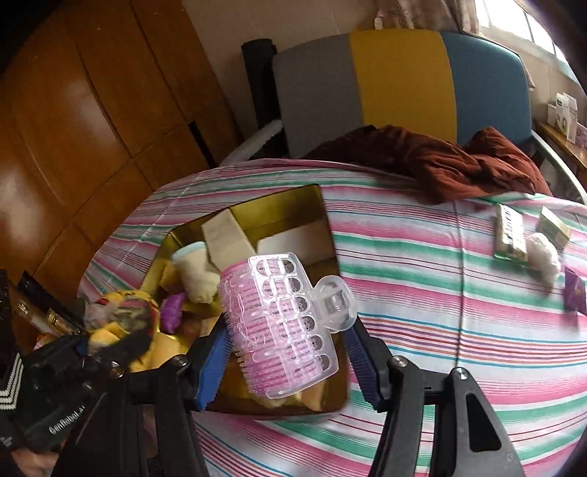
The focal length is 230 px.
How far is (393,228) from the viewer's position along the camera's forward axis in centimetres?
27.4

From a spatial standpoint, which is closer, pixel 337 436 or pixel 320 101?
pixel 337 436

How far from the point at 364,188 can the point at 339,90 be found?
0.647 meters

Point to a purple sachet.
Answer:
(574,291)

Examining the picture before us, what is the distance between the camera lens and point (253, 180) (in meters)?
0.492

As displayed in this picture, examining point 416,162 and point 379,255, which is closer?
point 379,255

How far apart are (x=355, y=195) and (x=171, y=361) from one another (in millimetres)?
338

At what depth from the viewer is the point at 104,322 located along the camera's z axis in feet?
0.377

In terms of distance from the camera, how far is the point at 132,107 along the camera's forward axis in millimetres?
676

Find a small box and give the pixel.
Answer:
(553, 224)

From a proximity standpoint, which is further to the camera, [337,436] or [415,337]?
[415,337]

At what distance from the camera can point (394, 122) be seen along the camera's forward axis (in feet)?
2.212

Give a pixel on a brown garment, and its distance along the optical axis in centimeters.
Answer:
(440, 161), 26.5 centimeters

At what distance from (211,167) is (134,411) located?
1.331 meters

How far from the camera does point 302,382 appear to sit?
0.090 m

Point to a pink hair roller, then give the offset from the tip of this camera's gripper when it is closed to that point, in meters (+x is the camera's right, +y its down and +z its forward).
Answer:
(282, 326), offset (-0.004, -0.006, -0.033)

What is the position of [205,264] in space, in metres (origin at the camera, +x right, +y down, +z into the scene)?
(-0.105, 0.009, 0.272)

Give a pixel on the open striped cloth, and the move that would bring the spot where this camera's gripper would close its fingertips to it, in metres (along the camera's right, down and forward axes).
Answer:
[421,293], offset (0.139, 0.002, 0.075)

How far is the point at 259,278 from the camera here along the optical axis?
10.1cm

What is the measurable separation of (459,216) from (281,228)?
26.9 centimetres

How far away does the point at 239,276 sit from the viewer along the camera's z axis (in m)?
0.102

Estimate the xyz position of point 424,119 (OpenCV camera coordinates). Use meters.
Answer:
(0.501, -0.507, 0.603)

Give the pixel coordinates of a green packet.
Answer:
[507,233]
